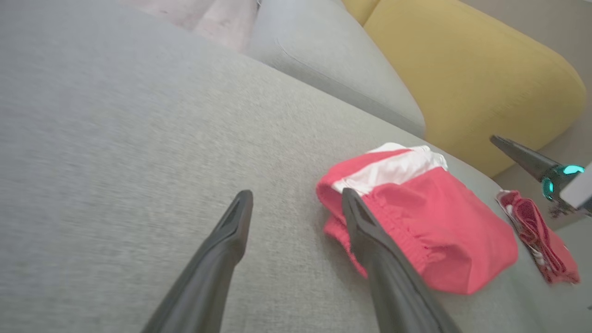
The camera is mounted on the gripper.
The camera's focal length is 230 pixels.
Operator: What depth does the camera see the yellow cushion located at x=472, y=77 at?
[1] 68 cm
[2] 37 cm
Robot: 1
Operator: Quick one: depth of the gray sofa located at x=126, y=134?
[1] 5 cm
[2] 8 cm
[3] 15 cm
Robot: 3
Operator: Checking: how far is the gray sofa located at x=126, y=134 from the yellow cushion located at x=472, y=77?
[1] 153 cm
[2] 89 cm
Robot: 2
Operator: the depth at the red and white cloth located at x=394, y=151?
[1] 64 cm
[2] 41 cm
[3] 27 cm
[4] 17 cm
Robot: 3
